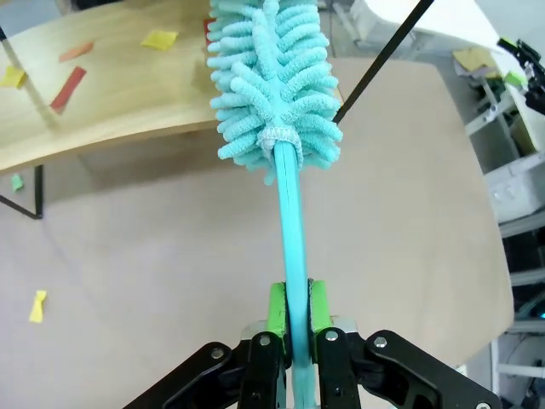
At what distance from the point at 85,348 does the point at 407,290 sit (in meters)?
0.479

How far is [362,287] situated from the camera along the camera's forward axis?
0.433 m

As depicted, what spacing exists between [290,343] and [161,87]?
0.245m

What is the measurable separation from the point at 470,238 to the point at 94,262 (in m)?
0.629

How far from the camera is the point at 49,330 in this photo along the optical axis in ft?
1.029

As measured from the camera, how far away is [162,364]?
344 millimetres

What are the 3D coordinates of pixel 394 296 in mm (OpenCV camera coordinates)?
(184, 134, 443)

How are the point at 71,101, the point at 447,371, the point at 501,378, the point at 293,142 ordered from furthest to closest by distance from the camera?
the point at 501,378 > the point at 71,101 > the point at 293,142 > the point at 447,371

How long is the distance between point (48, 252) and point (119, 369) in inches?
7.22

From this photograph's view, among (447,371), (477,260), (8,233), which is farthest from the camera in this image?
(477,260)

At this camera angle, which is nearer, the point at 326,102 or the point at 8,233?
the point at 326,102

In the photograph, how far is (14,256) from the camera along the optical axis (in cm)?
32.0

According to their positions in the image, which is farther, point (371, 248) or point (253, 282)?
point (371, 248)

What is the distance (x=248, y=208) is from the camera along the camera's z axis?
420 millimetres

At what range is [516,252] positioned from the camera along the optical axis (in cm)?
139.1

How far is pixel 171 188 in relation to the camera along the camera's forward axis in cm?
40.1

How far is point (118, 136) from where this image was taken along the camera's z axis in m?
0.238

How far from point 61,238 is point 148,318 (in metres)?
0.162

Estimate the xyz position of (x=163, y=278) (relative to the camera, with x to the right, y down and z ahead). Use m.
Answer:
(-0.144, 0.087, 0.371)

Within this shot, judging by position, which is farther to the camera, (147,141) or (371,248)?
(371,248)

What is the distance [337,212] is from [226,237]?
166 millimetres

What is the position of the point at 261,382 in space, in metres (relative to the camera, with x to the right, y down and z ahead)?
(-0.004, 0.052, 0.083)

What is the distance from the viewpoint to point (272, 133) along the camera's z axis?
130 mm
